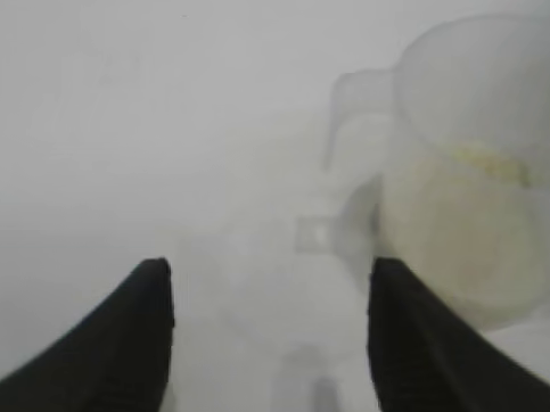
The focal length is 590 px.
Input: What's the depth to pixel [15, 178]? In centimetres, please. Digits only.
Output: 23.7
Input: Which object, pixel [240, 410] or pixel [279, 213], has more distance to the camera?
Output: pixel [279, 213]
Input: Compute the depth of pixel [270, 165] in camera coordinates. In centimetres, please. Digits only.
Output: 24.2
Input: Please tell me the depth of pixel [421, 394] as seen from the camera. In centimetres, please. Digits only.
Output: 9.1
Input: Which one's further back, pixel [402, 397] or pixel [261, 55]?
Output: pixel [261, 55]
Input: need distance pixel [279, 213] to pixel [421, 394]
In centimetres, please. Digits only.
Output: 14.0
